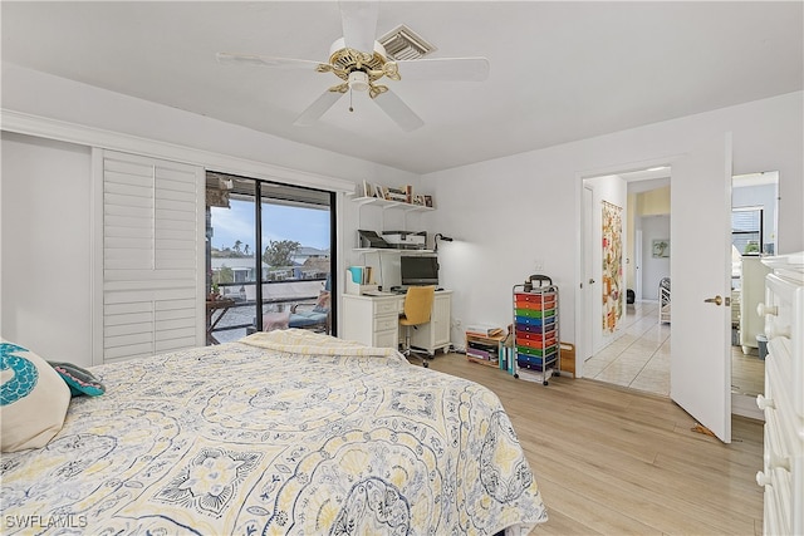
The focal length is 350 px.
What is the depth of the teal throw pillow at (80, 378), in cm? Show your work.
Endpoints: (48, 361), (104, 393)
Actual span ≈ 24.1 cm
Apparent span = sqrt((104 - 48)^2 + (393 - 361)^2) = 64 px
Distance = focal length * actual span / apparent span = 350 * 24.1 / 64 = 131.8 cm
